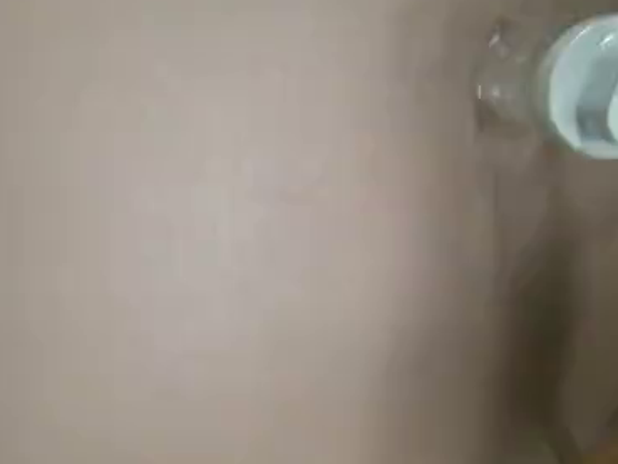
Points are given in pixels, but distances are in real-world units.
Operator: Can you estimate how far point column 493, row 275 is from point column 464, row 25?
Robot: roughly 20 centimetres
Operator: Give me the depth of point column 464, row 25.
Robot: roughly 50 centimetres
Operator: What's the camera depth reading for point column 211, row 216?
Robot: roughly 55 centimetres
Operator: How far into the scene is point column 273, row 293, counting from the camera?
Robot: roughly 57 centimetres
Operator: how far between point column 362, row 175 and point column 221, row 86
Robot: roughly 13 centimetres
